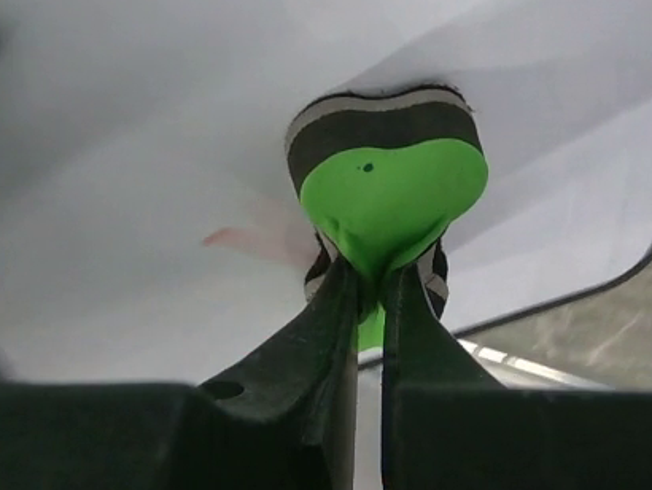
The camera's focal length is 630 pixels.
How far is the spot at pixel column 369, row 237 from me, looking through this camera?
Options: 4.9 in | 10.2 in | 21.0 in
4.9 in
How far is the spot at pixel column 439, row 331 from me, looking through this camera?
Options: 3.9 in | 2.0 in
3.9 in
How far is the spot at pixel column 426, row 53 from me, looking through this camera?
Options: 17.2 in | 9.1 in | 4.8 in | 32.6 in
4.8 in
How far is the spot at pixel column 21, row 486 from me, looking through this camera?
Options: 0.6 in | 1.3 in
1.3 in
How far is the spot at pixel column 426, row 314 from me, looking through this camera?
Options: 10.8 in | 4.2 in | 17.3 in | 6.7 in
4.2 in
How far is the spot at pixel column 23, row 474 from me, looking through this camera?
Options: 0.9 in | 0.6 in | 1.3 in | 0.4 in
1.3 in
